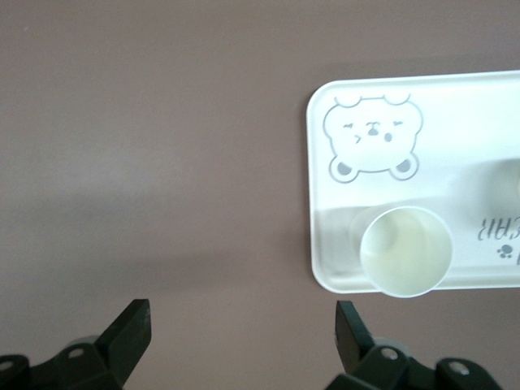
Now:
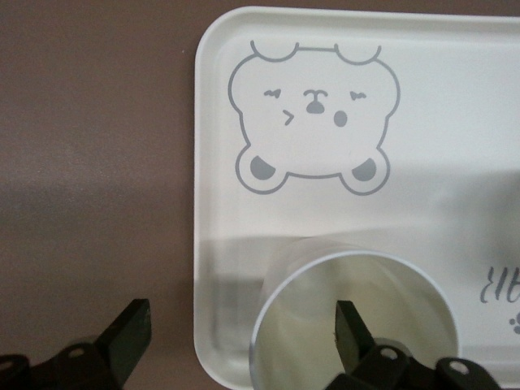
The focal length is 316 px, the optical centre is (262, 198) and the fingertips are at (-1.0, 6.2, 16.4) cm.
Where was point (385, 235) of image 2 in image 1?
[417, 203]
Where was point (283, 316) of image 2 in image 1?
[361, 251]
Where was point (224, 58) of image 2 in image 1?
[320, 108]
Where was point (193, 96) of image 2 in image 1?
[303, 130]
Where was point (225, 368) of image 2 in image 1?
[329, 282]
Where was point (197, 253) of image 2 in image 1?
[312, 218]
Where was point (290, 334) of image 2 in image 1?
[365, 262]
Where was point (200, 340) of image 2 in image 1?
[315, 267]
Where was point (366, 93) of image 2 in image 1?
[402, 121]
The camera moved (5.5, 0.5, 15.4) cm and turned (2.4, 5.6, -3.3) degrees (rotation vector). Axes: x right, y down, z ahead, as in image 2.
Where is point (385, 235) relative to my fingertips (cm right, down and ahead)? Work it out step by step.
Same point in image 1: (417, 203)
Lens distortion: small
With the camera's turn undone = (417, 203) rotated by (-2.4, -5.6, 3.3) degrees = (380, 223)
Shift in y = 223 - 235 = -12 px
Pixels from centre = 223 - 198 = 25 px
Depth = (focal length × move down - pixels from centre × move ahead) / shift = (316 × 0.5 - 25 × 15.4) / (-12) = (158 - 385) / (-12) = -227 / (-12) = 18.9 cm
Right of the camera = (x - centre x) × depth / focal length = (385 - 262) × 18.9 / 316 = 7.4 cm
Down from the camera = (y - centre y) × depth / focal length = (235 - 198) × 18.9 / 316 = 2.2 cm
Offset = (right, down, depth) - fingertips = (7.4, 2.2, 18.9) - (-1.0, 6.2, 16.4) = (8.4, -4.0, 2.5) cm
Between the fingers? no
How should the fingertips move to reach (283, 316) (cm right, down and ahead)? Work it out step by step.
Same point in image 1: (361, 251)
Lens distortion: small
With the camera's turn undone = (361, 251) rotated by (-2.4, -5.6, 3.3) degrees = (325, 268)
Shift in y = 268 - 316 = -48 px
Pixels from centre = 268 - 198 = 70 px
Depth = (focal length × move down - pixels from centre × move ahead) / shift = (316 × 0.5 - 70 × 15.4) / (-48) = (158 - 1078) / (-48) = -920 / (-48) = 19.2 cm
Right of the camera = (x - centre x) × depth / focal length = (283 - 262) × 19.2 / 316 = 1.3 cm
Down from the camera = (y - centre y) × depth / focal length = (316 - 198) × 19.2 / 316 = 7.2 cm
Offset = (right, down, depth) - fingertips = (1.3, 7.2, 19.2) - (-1.0, 6.2, 16.4) = (2.3, 1.0, 2.8) cm
Between the fingers? no
